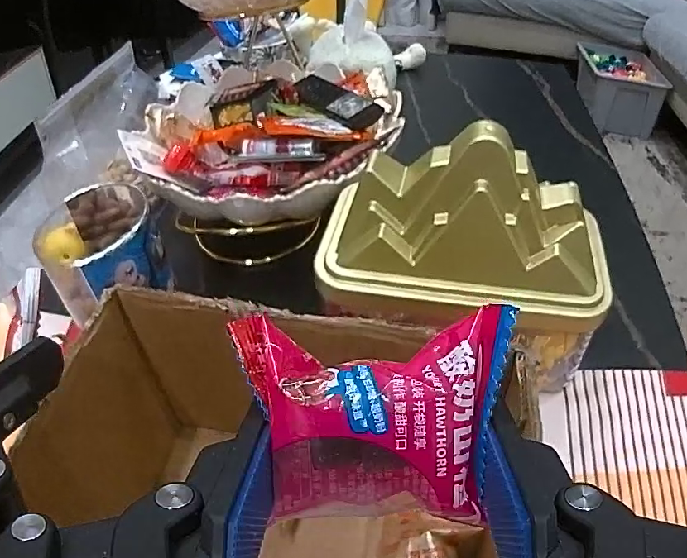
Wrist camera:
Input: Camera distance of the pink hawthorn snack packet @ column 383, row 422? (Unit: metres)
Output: approximately 0.098m
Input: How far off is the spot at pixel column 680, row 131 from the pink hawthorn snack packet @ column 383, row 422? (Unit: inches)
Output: approximately 73.8in
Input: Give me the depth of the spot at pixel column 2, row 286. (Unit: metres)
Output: approximately 1.113m
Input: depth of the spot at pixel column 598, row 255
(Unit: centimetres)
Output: approximately 34.2cm
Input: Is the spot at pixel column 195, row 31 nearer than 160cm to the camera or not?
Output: no
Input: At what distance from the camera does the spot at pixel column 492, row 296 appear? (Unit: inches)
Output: approximately 12.6in
